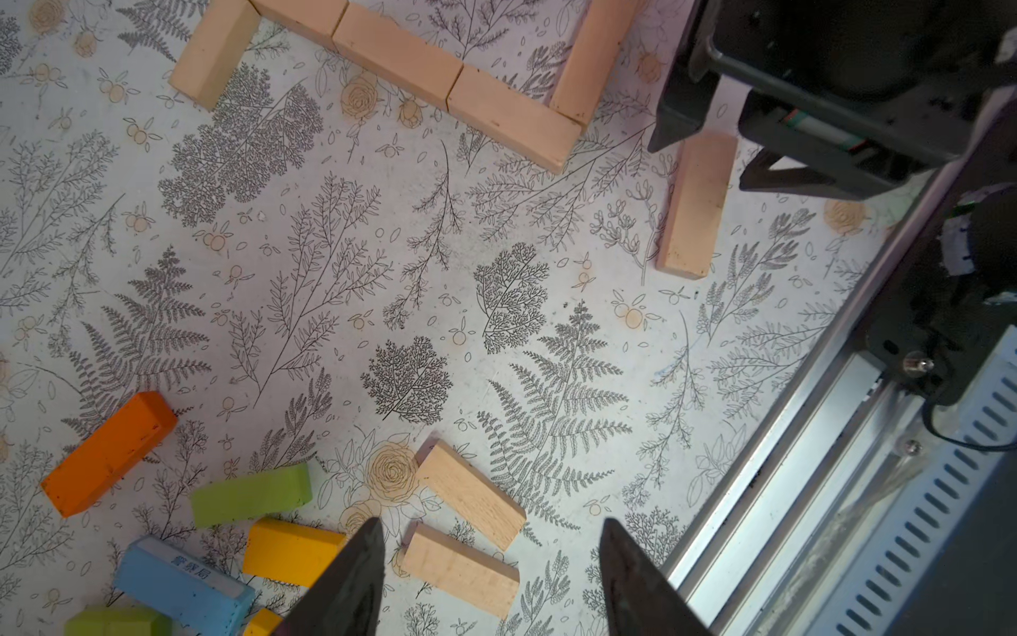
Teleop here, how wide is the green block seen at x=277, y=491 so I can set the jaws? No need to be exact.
About 27 mm
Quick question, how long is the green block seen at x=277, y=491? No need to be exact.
About 80 mm
